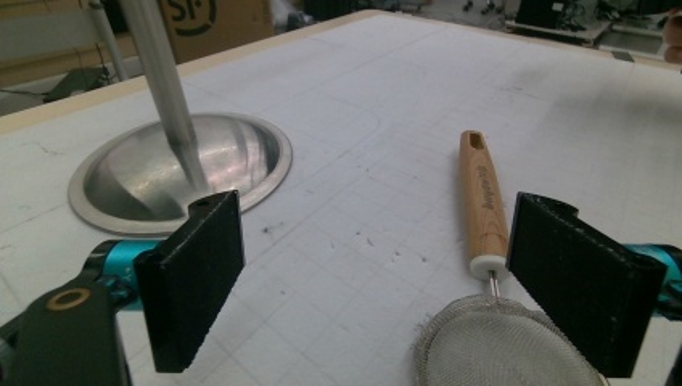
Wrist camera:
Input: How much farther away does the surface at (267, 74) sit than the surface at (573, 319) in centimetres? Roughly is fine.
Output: Estimated 31 cm.
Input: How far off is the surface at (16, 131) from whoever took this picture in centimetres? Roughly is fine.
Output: The camera is 29 cm from the surface at (16, 131).
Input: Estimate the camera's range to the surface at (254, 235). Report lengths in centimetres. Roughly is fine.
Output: Around 20 cm.
